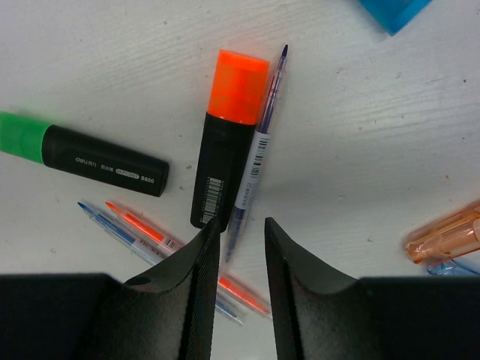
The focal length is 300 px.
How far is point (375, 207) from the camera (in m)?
0.177
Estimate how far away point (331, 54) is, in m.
0.148
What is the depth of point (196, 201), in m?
0.178
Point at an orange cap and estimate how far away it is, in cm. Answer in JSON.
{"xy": [241, 74], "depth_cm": 14.3}
